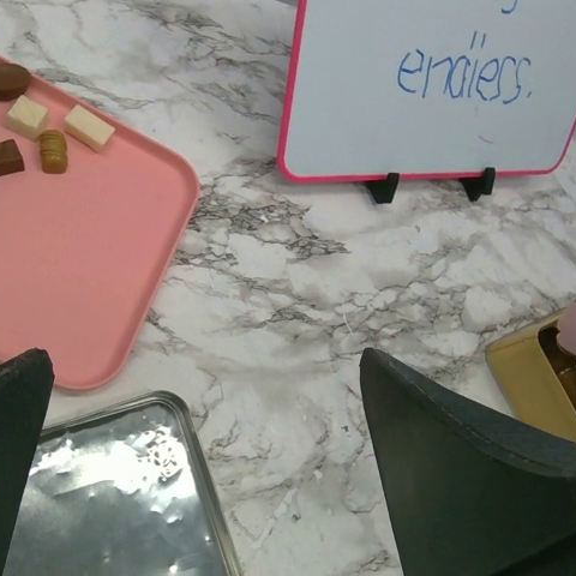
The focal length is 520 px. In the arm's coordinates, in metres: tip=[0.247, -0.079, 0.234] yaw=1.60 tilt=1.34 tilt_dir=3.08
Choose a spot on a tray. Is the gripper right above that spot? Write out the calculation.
Tray: pixel (21, 275)
Going straight down, the gripper lands at: (86, 462)
Error right in the picture: about -0.059 m
Error up in the picture: about 0.122 m
Picture right, in the arm's axes = (cos(yaw), sin(yaw)) = (cos(1.60), sin(1.60)) = (-0.029, 1.000)
Picture up, in the arm's axes = (-sin(yaw), cos(yaw)) = (-1.000, -0.029)
Move = error right * picture right + error up * picture up = -0.059 * (-0.029, 1.000) + 0.122 * (-1.000, -0.029) = (-0.120, -0.063) m
Goal = tip + move = (0.247, -0.079) + (-0.120, -0.063) = (0.127, -0.142) m
Length of the move = sqrt((-0.120)^2 + (-0.063)^2) = 0.136 m
Lined up (within 0.02 m)? 0.136 >= 0.02, so no
